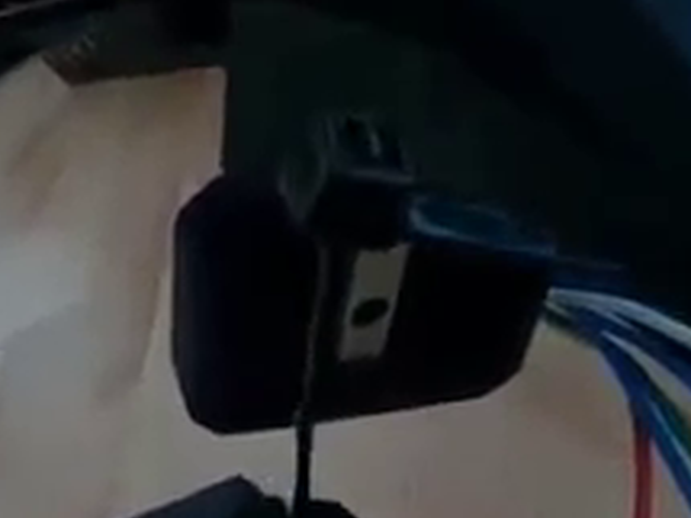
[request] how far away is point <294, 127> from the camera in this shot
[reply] 130 mm.
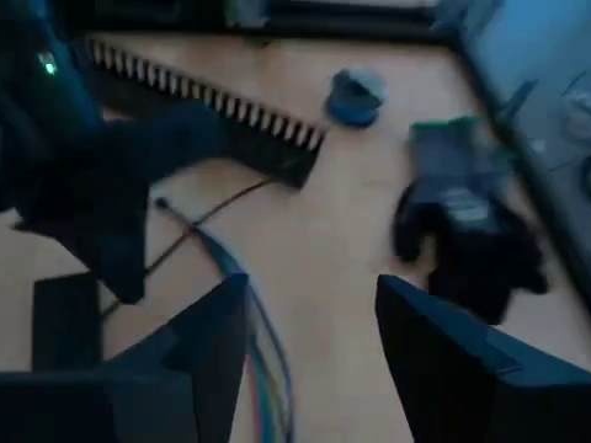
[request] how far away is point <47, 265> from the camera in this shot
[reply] 337 mm.
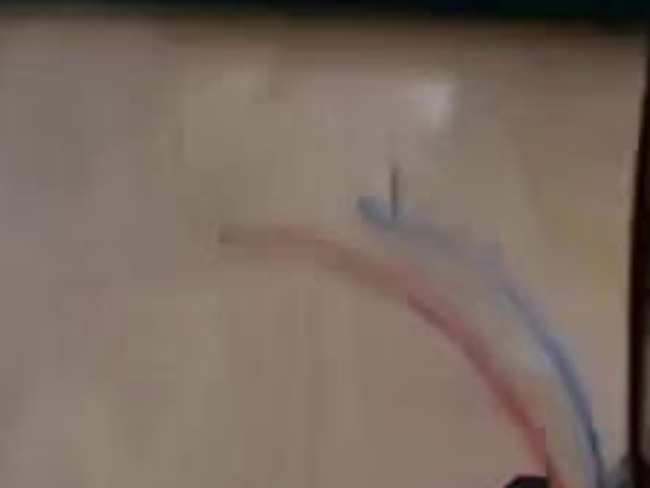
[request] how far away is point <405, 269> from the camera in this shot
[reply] 271 mm.
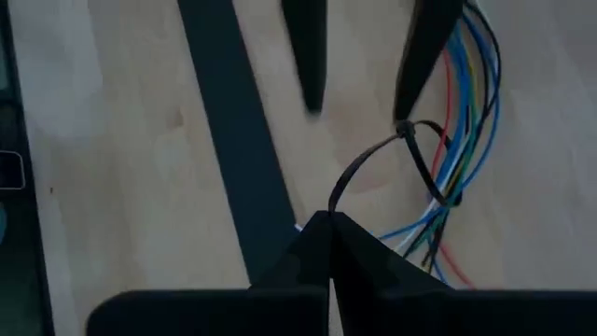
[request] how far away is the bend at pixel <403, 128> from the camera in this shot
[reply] 230 mm.
